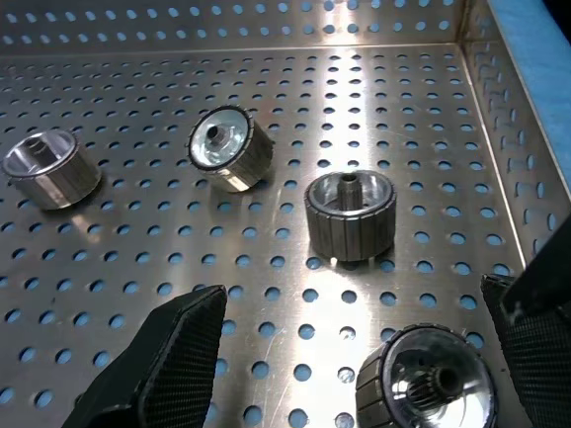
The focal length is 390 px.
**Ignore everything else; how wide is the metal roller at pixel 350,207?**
approx. 1.3 inches

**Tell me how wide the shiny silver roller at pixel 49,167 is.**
approx. 1.3 inches

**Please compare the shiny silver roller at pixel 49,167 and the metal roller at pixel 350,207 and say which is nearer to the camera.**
the metal roller

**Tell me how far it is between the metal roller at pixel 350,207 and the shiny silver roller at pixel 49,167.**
approx. 5.6 inches

